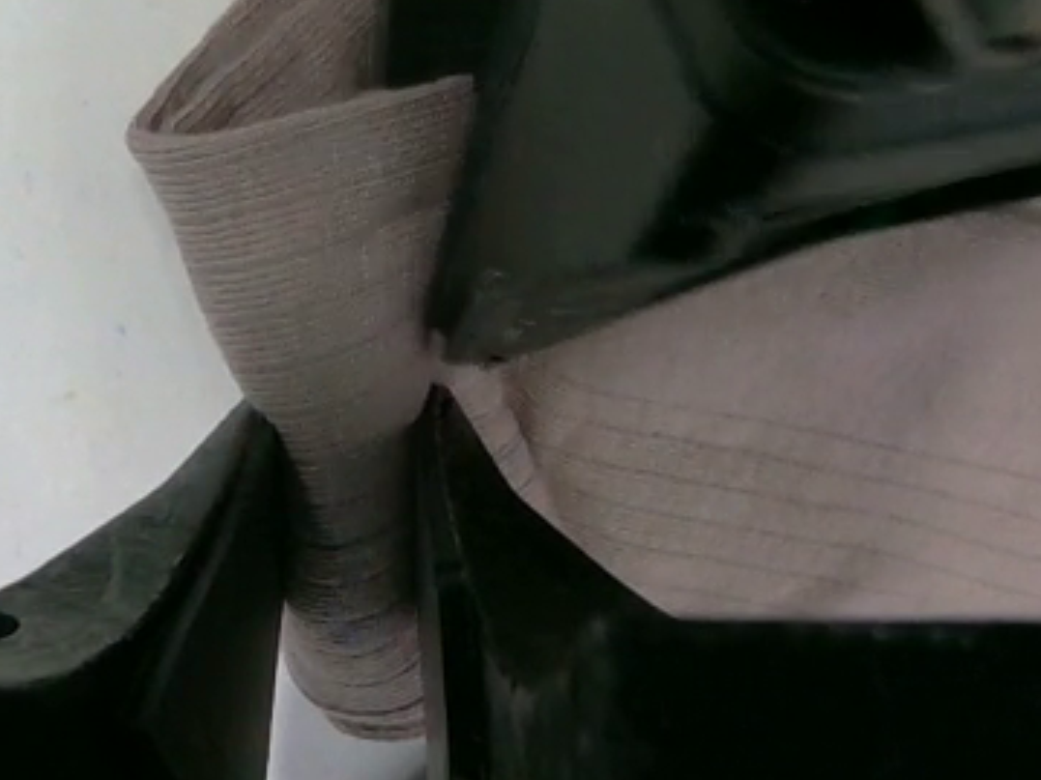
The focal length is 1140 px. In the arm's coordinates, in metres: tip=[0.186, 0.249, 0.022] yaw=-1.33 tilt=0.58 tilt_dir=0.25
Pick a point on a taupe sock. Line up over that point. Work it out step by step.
Taupe sock: at (311, 224)
Spot straight below the gripper: (351, 416)
Gap right in the picture ≈ -0.003 m
Gap up in the picture ≈ 0.031 m
Picture right, in the arm's axes = (cos(yaw), sin(yaw)) = (cos(-1.33), sin(-1.33)) = (0.238, -0.971)
Picture up, in the arm's axes = (-sin(yaw), cos(yaw)) = (0.971, 0.238)
Move = gap right * picture right + gap up * picture up = -0.003 * (0.238, -0.971) + 0.031 * (0.971, 0.238) = (0.029, 0.010) m
New position = tip + move = (0.186, 0.249) + (0.029, 0.010) = (0.215, 0.259) m
Length of the move = sqrt(0.029^2 + 0.010^2) = 0.031 m
Already lined up (within 0.02 m)? 0.031 >= 0.02, so no
